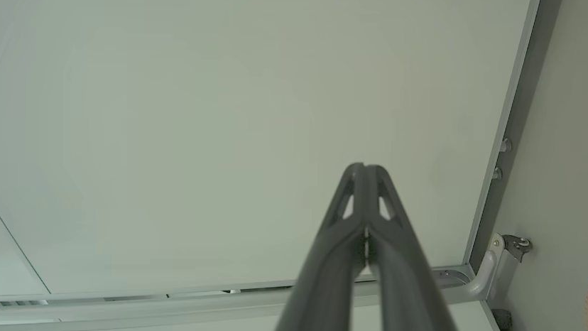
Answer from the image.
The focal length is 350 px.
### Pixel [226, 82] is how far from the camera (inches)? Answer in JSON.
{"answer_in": 27.6}

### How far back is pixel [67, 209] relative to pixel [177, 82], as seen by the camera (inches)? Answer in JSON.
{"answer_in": 6.5}

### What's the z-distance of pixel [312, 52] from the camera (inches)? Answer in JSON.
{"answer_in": 26.0}

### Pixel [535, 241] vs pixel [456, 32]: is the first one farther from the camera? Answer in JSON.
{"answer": true}

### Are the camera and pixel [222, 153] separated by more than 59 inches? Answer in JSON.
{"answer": false}

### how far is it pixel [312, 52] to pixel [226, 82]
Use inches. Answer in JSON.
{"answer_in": 7.0}

